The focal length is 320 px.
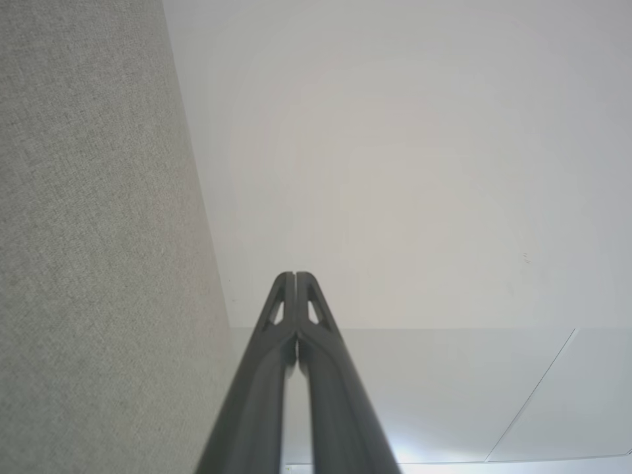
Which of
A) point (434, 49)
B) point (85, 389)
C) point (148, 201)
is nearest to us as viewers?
point (85, 389)

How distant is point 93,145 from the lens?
195 millimetres

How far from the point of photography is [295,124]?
549 millimetres

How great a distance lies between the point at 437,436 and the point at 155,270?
1.13 m

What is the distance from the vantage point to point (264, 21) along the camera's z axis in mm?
470

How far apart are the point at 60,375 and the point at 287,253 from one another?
534 millimetres

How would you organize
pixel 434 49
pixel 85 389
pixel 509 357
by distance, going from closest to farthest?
pixel 85 389
pixel 434 49
pixel 509 357

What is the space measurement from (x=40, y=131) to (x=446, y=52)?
0.52 m

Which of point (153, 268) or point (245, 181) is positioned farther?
point (245, 181)

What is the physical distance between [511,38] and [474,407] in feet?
3.14

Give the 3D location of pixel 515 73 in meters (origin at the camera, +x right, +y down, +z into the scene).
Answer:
(0.293, -0.240, 0.476)

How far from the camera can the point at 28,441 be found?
0.15m

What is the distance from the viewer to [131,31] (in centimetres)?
24.6

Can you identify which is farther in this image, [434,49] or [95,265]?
[434,49]

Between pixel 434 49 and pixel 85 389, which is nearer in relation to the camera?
pixel 85 389

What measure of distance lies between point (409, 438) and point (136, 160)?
118.3cm

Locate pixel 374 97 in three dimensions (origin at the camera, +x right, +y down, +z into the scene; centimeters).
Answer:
(9.3, -22.4, 51.9)

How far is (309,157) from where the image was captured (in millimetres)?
578

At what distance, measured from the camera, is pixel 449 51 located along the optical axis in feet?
1.56

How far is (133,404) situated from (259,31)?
50.2 centimetres

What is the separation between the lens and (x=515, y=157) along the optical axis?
0.55 m

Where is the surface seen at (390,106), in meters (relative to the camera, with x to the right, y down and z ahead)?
(0.120, -0.211, 0.524)

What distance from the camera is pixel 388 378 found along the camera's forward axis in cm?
90.9
